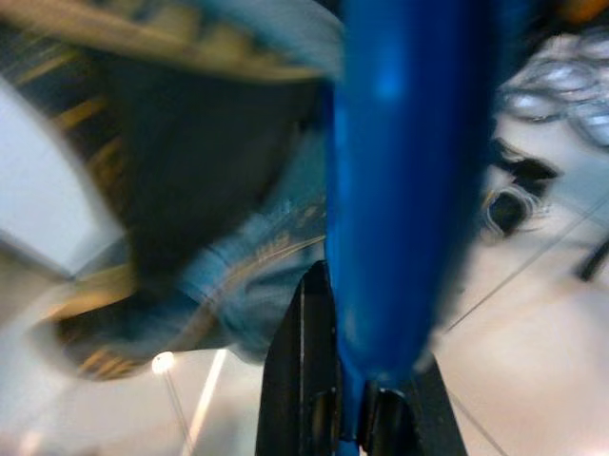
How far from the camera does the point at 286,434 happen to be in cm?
6.2

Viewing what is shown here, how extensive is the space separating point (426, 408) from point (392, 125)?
0.156 ft

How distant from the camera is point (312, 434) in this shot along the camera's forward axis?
0.203 feet

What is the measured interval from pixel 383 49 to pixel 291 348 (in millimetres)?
54

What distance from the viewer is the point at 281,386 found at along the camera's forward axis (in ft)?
0.219

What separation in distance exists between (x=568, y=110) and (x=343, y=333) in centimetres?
120.4

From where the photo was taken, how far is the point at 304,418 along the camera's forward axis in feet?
0.205

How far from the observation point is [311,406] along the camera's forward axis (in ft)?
0.209

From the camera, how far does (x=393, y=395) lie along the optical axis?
6.6 centimetres

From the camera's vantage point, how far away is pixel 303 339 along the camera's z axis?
0.072m

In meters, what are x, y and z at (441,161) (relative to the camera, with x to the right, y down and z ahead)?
(0.020, -0.009, 0.057)

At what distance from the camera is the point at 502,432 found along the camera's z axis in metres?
0.724

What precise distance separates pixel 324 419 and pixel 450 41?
62mm

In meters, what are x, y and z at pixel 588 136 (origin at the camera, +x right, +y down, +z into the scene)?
(0.706, -0.208, 0.947)

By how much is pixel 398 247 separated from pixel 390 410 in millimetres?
30

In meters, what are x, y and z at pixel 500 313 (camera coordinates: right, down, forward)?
(0.425, 0.203, 0.826)

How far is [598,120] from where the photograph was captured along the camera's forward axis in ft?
3.143
